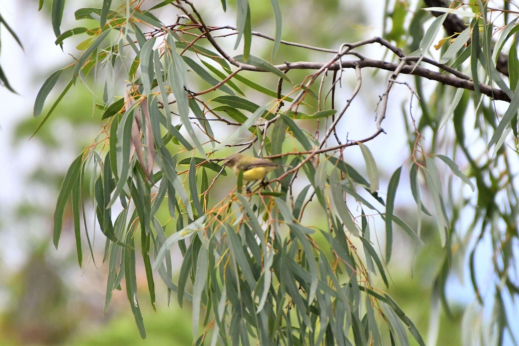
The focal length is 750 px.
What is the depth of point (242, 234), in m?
1.002
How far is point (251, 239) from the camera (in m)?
1.013
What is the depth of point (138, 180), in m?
1.067
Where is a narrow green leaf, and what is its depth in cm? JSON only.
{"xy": [180, 89], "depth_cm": 101.0}
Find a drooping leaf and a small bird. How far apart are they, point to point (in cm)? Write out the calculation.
Drooping leaf: pixel (390, 211), depth ≈ 103.0 cm
Small bird: pixel (250, 166), depth ≈ 104.9 cm
Difference in the image plane ≈ 20.1 cm
Depth difference = 104.9 - 103.0 = 1.9 cm
Straight-line distance = √(difference in the image plane² + depth difference²) = √(20.1² + 1.9²) = 20.2 cm
